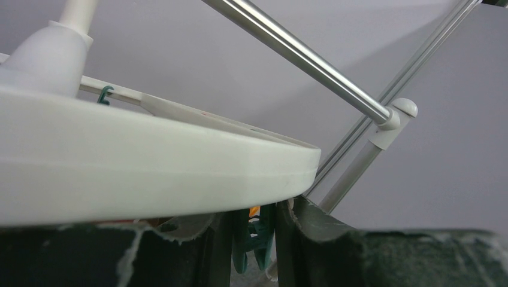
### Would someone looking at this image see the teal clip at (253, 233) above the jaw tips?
no

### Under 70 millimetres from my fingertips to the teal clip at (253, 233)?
yes

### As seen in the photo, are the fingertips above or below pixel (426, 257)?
above

